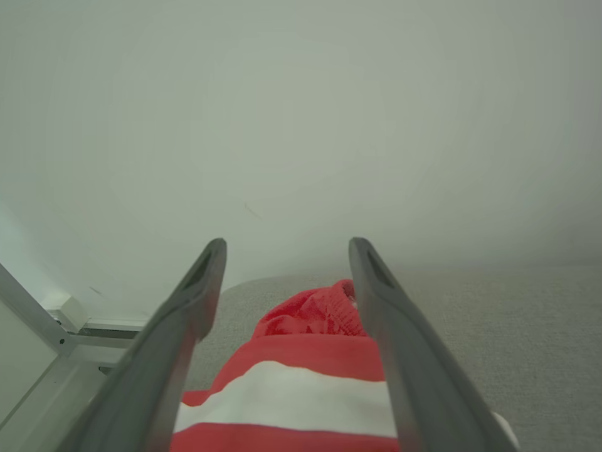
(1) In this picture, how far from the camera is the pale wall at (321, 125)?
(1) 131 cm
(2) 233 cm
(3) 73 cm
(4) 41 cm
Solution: 4
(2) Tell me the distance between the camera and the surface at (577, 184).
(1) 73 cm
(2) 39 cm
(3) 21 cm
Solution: 2
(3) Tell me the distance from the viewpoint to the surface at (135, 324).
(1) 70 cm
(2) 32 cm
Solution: 1
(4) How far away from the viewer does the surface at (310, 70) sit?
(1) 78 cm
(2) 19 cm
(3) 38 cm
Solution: 3
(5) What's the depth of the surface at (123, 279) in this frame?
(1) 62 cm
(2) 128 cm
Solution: 1
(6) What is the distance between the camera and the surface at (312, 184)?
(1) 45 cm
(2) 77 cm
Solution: 1
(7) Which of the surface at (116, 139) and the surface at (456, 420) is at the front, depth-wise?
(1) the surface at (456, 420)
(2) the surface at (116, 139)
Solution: 1
